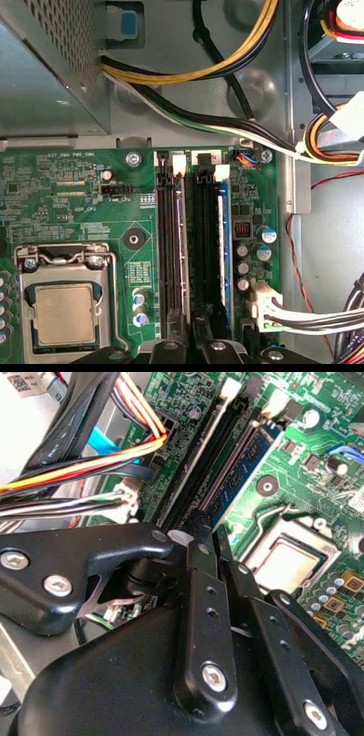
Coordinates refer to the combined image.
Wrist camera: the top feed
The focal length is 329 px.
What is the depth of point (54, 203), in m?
0.18
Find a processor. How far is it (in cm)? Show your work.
Location: (63, 314)
Opposite edges: (61, 285), (65, 345)
Span in the image = sqrt((65 - 61)^2 + (345 - 285)^2) = 60 px
Physical span: about 3.2 cm
Distance from the camera = focal length * physical span / span in the image = 329 * 3.2 / 60 = 17.5 cm
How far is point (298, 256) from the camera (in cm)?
19.6
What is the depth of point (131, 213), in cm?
17.9
